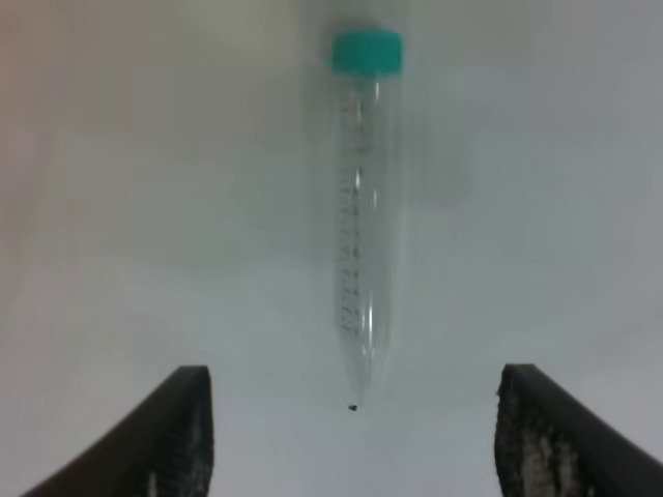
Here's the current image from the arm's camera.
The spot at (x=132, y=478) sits 81 mm from the camera.
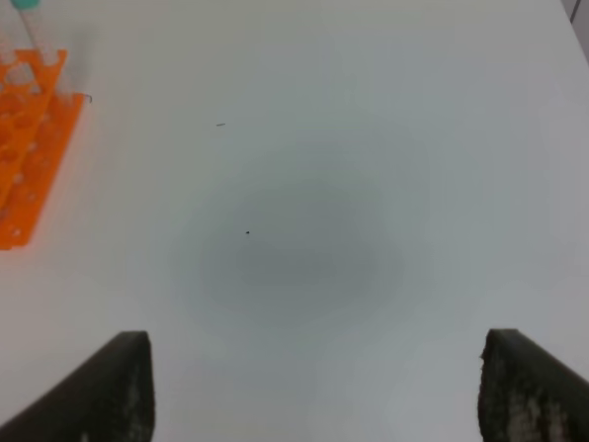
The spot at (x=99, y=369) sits 99 mm from the camera.
